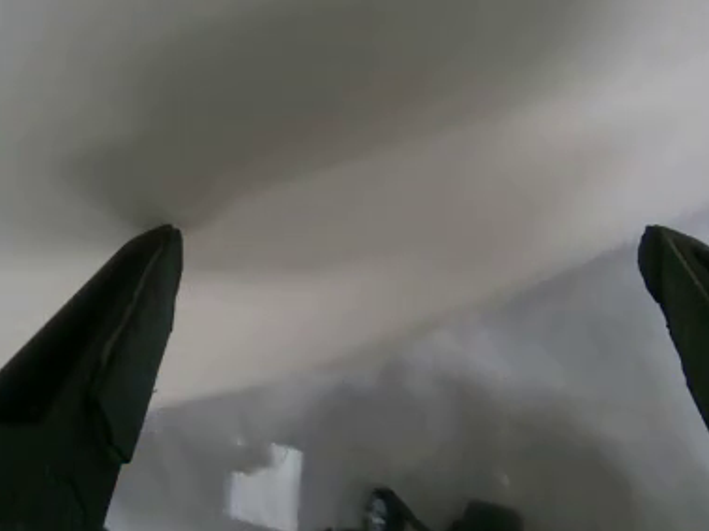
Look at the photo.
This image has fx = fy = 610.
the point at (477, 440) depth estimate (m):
0.68
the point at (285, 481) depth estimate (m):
0.78
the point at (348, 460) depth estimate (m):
0.74
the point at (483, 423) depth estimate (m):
0.68
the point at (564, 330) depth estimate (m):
0.65
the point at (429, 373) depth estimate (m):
0.71
